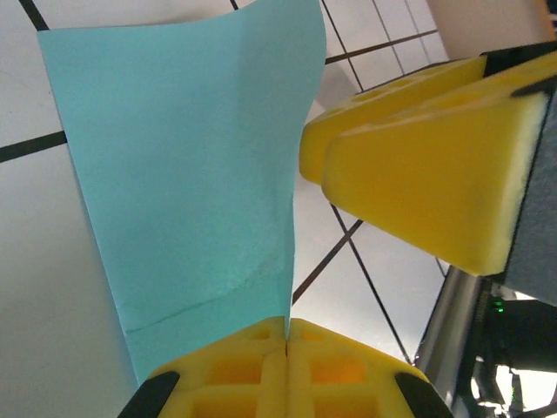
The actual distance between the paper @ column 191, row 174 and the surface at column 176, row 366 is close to 3.4 in.
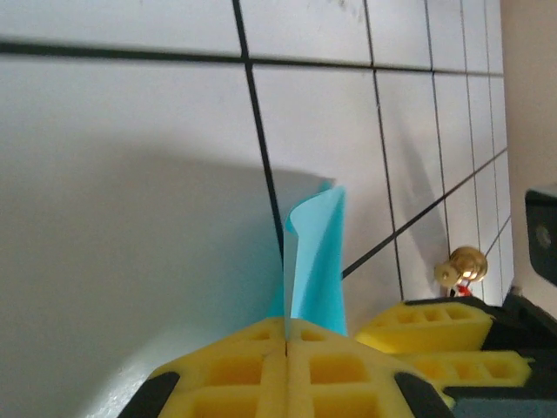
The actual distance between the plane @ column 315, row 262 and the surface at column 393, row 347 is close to 2.3 in.
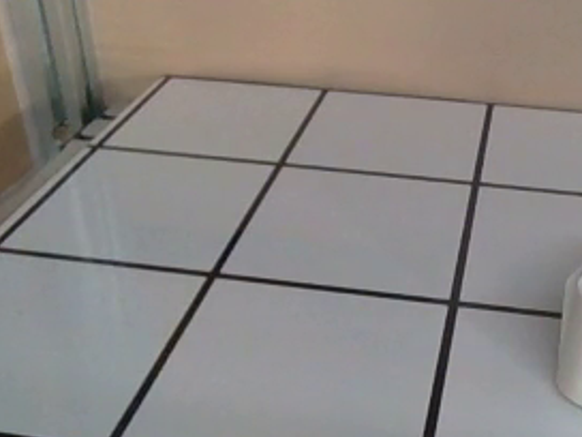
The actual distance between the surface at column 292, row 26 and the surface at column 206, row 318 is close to 9.1 in.
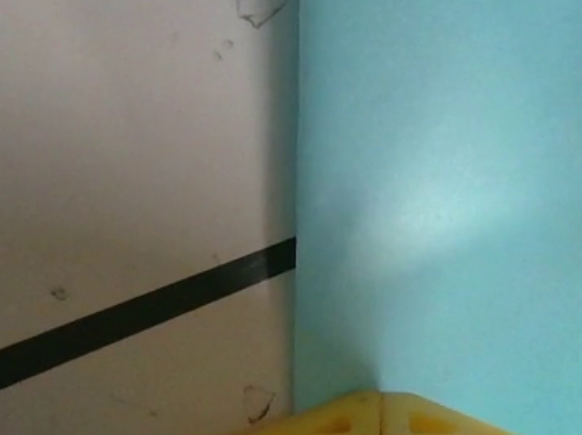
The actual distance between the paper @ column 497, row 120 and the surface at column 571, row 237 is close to 1.2 in.
